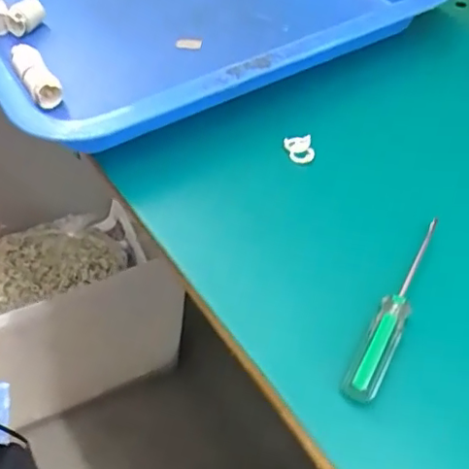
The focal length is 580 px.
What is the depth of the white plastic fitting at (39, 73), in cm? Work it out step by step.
Edges: (15, 45), (57, 107)
Real span: about 5.2 cm
Span in pixels = sqrt((57 - 15)^2 + (107 - 45)^2) = 75 px
Distance = focal length * real span / span in pixels = 580 * 5.2 / 75 = 40.2 cm
